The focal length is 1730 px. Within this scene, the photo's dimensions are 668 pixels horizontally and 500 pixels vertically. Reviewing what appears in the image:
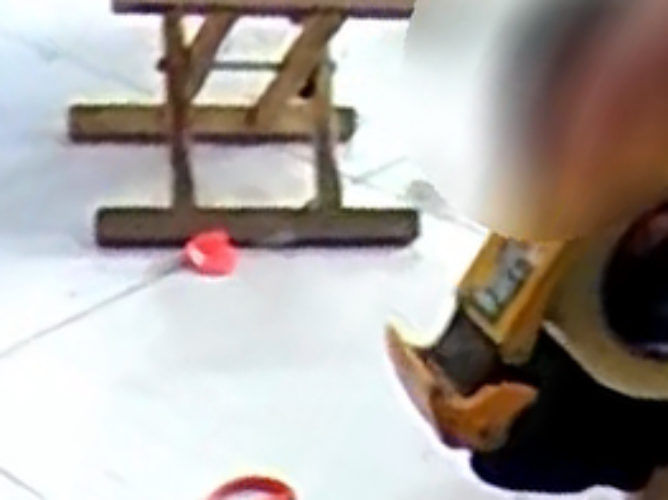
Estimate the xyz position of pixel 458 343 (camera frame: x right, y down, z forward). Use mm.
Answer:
(59, 45, 825)

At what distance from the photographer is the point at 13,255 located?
66.54 inches

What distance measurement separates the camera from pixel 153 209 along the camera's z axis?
5.201 feet

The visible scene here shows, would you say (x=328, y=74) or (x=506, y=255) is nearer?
(x=506, y=255)

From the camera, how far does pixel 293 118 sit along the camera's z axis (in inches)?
70.49

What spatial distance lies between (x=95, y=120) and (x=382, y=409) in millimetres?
536

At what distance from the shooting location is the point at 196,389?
151.0cm

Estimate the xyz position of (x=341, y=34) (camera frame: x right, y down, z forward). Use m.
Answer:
(0.006, -0.205, 1.659)

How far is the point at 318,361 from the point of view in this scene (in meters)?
1.487

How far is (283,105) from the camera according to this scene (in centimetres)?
178.2

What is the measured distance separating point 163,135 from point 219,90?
0.177 m

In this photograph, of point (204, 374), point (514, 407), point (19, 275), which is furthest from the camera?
point (19, 275)

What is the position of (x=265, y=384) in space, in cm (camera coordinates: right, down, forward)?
(-5.8, 11.4, 146.4)

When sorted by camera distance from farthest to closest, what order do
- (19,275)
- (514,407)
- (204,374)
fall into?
(19,275)
(204,374)
(514,407)

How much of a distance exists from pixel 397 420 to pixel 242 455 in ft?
0.458

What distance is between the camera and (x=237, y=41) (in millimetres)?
1791

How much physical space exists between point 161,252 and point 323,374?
227 millimetres

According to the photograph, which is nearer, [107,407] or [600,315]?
[600,315]

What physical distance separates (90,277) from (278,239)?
188mm

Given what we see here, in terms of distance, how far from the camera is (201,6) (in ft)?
5.208

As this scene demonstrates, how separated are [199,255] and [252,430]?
22.1 cm

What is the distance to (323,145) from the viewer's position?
5.859 feet

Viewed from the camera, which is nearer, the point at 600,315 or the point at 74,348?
the point at 600,315
